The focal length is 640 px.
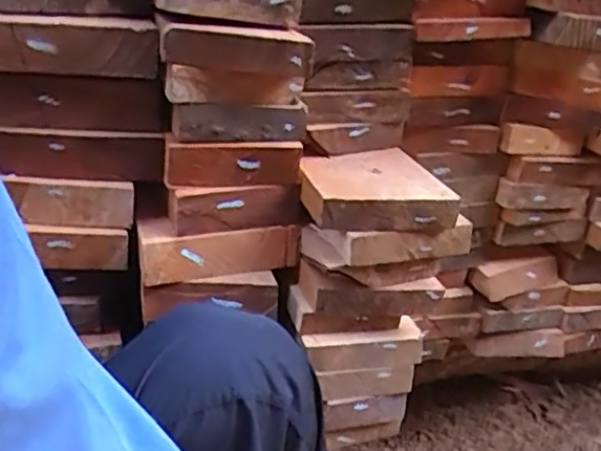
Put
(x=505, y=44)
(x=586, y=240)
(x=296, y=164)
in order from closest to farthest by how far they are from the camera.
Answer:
(x=296, y=164)
(x=505, y=44)
(x=586, y=240)

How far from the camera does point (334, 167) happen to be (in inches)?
24.07

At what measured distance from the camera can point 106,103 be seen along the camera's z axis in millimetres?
551

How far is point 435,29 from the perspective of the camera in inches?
24.17

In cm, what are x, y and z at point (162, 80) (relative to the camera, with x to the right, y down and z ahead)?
(-12.0, -12.6, 55.4)

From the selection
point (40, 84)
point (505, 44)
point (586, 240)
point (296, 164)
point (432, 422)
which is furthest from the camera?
point (432, 422)

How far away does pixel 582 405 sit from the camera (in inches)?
42.36

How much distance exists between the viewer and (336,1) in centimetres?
57.9

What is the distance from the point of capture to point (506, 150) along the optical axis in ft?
2.375

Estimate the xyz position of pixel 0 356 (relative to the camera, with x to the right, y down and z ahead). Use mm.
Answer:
(-120, 52, 256)

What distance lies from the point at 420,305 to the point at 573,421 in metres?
0.597

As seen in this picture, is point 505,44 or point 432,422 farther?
point 432,422

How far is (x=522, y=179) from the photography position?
2.394ft

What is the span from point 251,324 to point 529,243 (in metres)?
0.507

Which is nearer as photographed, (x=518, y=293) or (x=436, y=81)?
(x=436, y=81)

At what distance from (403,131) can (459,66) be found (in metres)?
0.087

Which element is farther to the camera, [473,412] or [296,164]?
[473,412]

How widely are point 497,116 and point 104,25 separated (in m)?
0.417

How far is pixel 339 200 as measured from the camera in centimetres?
54.6

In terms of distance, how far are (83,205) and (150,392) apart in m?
0.271

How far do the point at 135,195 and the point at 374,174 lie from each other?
220 millimetres

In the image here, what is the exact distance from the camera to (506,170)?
0.731 m

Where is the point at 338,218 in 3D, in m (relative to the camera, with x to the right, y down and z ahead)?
(0.032, -0.006, 0.551)
